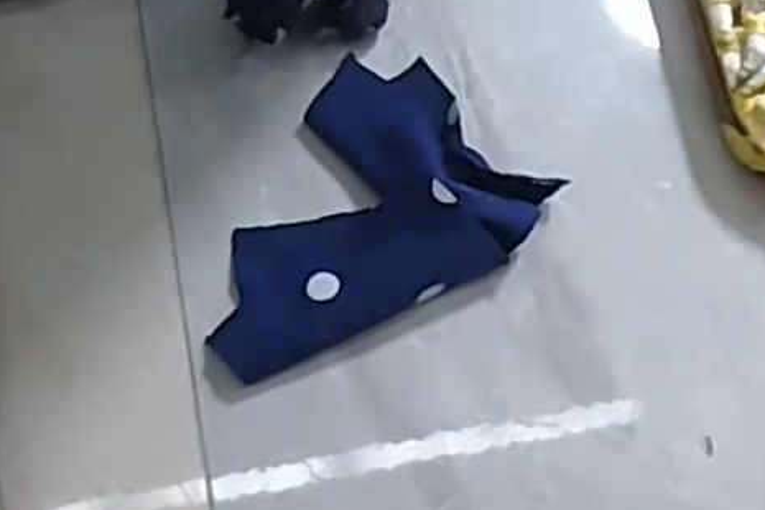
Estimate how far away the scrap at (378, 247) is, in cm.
23.5
